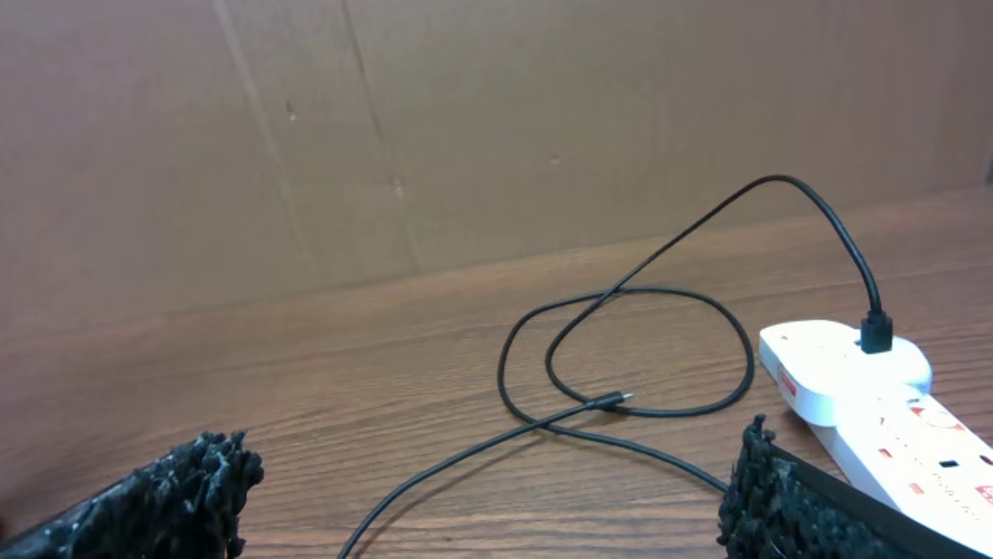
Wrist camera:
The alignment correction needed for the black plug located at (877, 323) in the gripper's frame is 0.209 meters right and 0.065 meters down.
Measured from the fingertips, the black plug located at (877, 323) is 0.275 meters away.
